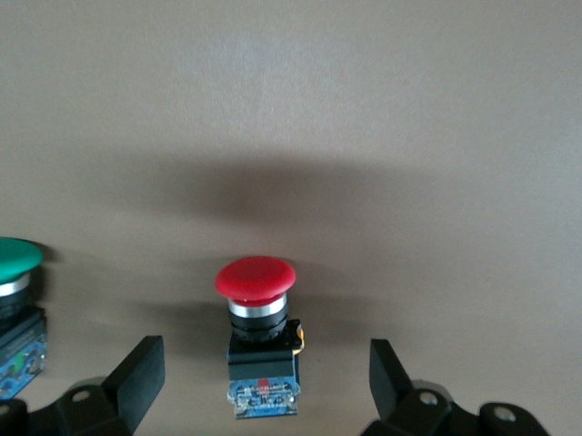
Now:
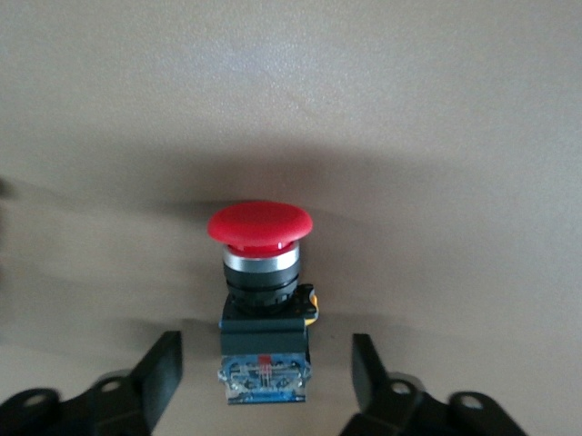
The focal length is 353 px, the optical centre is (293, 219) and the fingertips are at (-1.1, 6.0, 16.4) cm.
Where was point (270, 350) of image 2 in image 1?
[267, 375]
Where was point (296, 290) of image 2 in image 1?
[285, 326]
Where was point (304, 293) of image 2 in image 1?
[292, 327]
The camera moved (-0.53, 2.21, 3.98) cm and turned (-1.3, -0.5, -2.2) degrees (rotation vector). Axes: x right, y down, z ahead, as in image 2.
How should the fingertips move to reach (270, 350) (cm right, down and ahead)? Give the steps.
Match in image 1: (267, 375)
Lens distortion: small, but the parallax is too slight for a reliable depth
Depth: about 13.2 cm
Right of the camera = (x - centre x) * depth / focal length = (270 - 293) * 13.2 / 353 = -0.9 cm
Down from the camera = (y - centre y) * depth / focal length = (350 - 219) * 13.2 / 353 = 4.9 cm
Offset = (right, down, depth) - fingertips = (-0.9, 4.9, 13.2) - (-1.1, 6.0, 16.4) = (0.2, -1.1, -3.2) cm
Between the fingers? maybe
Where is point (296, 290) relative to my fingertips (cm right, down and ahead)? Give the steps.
Match in image 1: (285, 326)
Lens distortion: small
With the camera's turn undone = (285, 326) rotated by (1.3, 0.5, 2.2) degrees = (284, 317)
Disparity in y = 317 - 290 = 27 px
Pixels from centre = 317 - 219 = 98 px
Depth = (focal length * move down - pixels from centre * move ahead) / disparity = (353 * 2.21 - 98 * 3.98) / 27 = (780.13 - 390.04) / 27 = 390.09 / 27 = 14.4 cm
Right of the camera = (x - centre x) * depth / focal length = (296 - 293) * 14.4 / 353 = 0.1 cm
Down from the camera = (y - centre y) * depth / focal length = (290 - 219) * 14.4 / 353 = 2.9 cm
Offset = (right, down, depth) - fingertips = (0.1, 2.9, 14.4) - (-1.1, 6.0, 16.4) = (1.2, -3.1, -2.0) cm
Between the fingers? no
